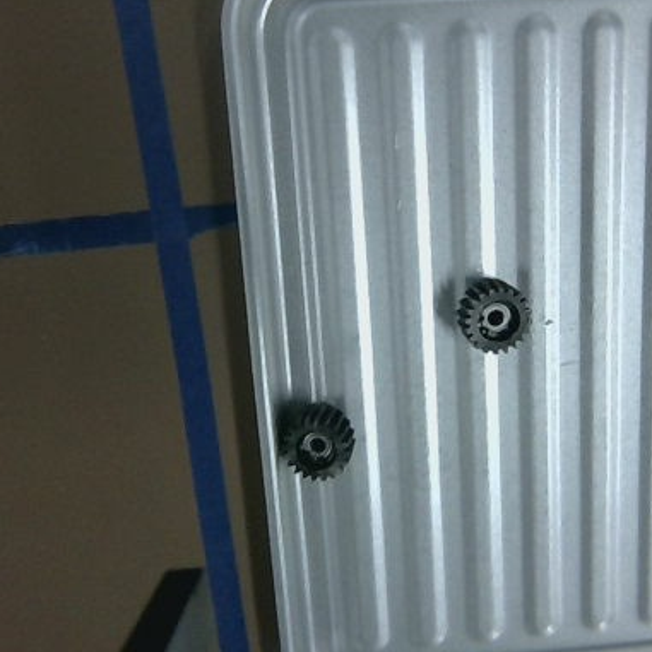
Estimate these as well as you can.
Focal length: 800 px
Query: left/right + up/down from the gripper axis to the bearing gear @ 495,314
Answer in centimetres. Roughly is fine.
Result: Right: 2 cm / up: 4 cm
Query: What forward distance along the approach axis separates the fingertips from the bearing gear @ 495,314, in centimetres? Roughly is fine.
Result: ~9 cm
